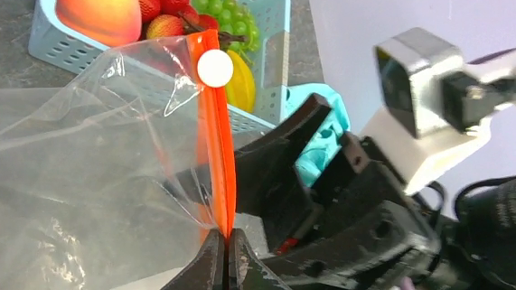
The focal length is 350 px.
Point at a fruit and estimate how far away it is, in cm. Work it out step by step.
Location: (167, 25)
Opposite edges: (148, 27), (182, 23)
Apparent size = √((182 − 148)² + (27 − 23)²) = 34 px
Actual size ≈ 3.5 cm
Distance = focal length × actual size / apparent size = 350 × 3.5 / 34 = 36.0 cm
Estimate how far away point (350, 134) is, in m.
0.215
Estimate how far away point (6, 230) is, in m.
0.294
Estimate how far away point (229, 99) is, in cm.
45.5
